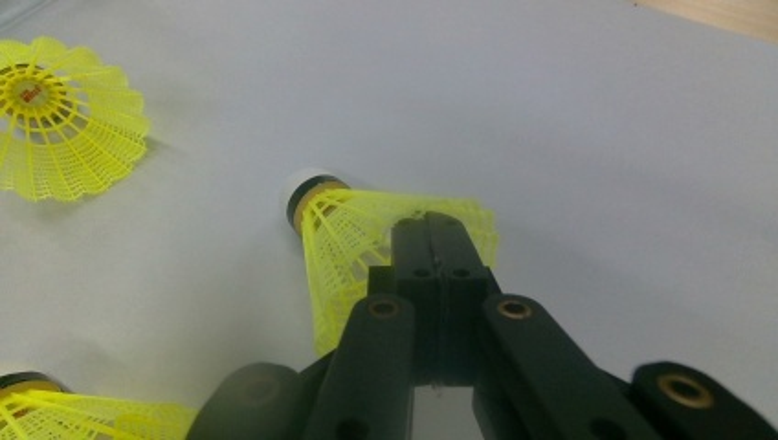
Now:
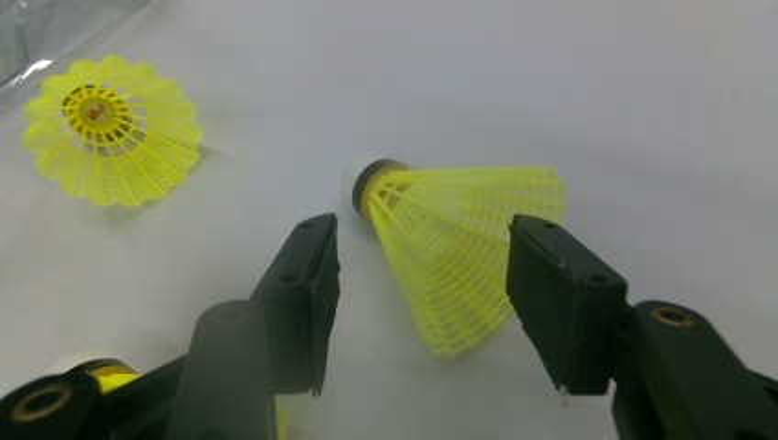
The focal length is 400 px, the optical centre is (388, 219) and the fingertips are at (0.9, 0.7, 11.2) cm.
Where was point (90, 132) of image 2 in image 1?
[23, 116]
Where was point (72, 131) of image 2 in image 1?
[3, 112]
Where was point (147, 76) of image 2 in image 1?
[87, 61]
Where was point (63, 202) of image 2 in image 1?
out of view
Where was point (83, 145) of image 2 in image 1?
[13, 130]
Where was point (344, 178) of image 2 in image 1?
[283, 190]
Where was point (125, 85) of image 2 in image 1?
[63, 67]
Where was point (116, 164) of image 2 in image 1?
[52, 152]
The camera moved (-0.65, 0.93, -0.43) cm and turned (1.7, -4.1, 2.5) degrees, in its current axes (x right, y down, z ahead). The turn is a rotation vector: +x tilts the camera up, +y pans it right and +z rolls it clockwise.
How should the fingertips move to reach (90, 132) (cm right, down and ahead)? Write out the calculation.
Same point in image 1: (23, 116)
Lens distortion: small
Corrected for the turn = (23, 116) rotated by (-1.7, 4.1, -2.5) degrees = (71, 149)
Parallax in x = 71 − 90 = -19 px
Pixels from centre = 71 − 388 = -317 px
Depth = (focal length × move right − pixels from centre × move ahead) ÷ parallax = (400 × (-0.65) − (-317) × (-0.43)) ÷ (-19) = (-260 − 136.31) ÷ (-19) = -396.31 ÷ (-19) = 20.9 cm
Right of the camera ≈ -15.8 cm
Down from the camera ≈ -4.5 cm
Offset = (right, down, depth) − fingertips = (-15.8, -4.5, 20.9) − (0.9, 0.7, 11.2) = (-16.7, -5.2, 9.7) cm
Is that point where the fingertips would close? no
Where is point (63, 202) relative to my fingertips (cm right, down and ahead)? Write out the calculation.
Same point in image 1: out of view, so can't triangulate
Depth ≈ 19.8 cm
Right of the camera ≈ -16.3 cm
Down from the camera ≈ -0.8 cm
Offset = (right, down, depth) − fingertips = (-16.3, -0.8, 19.8) − (0.9, 0.7, 11.2) = (-17.2, -1.5, 8.6) cm
Is that point where the fingertips would close? no
